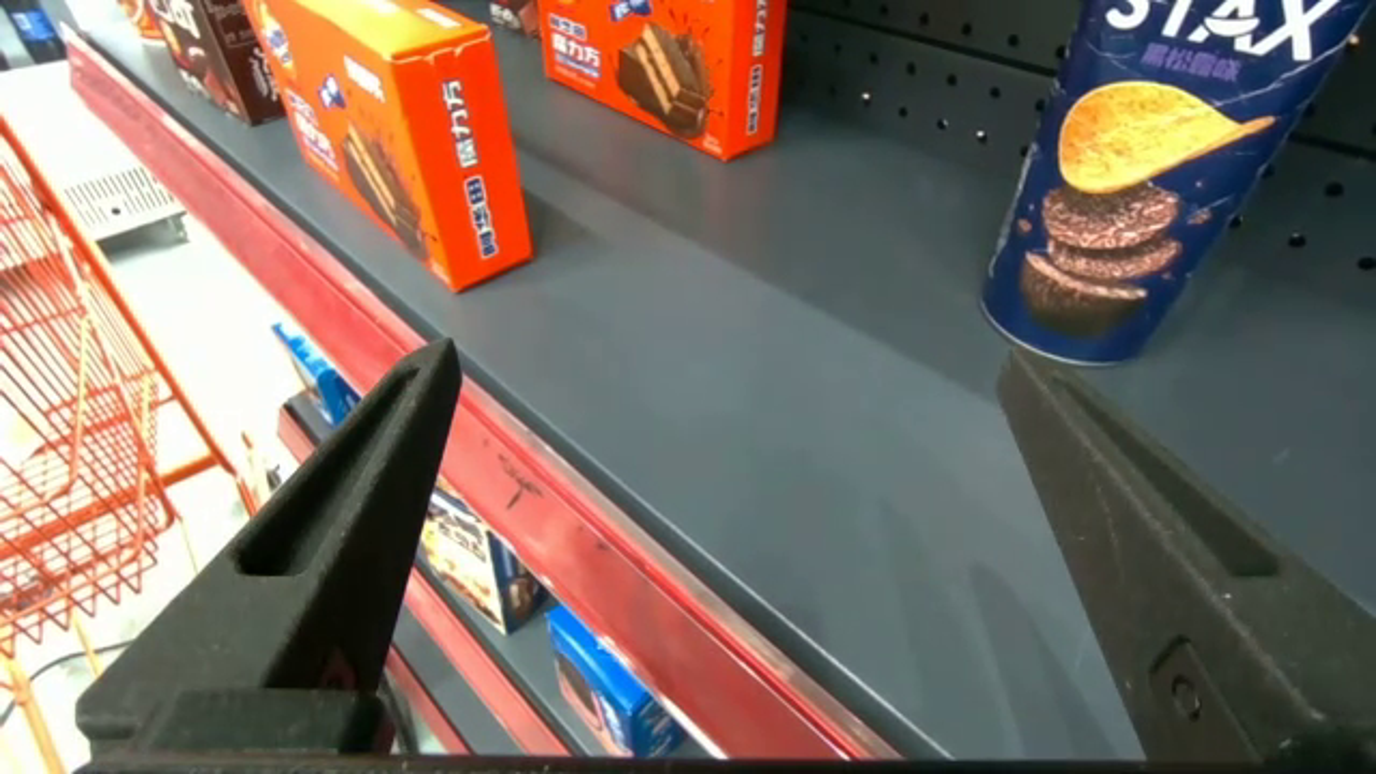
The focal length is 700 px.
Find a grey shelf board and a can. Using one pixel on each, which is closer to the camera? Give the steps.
Grey shelf board: at (738, 345), depth ≈ 30.2 cm
Can: at (1192, 76), depth ≈ 20.3 cm
Compare the depths: 20.3 < 30.2
Closer to the camera: can
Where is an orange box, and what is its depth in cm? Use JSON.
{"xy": [671, 61], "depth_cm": 40.0}
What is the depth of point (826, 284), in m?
0.329
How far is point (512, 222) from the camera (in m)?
0.327
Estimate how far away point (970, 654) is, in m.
0.205
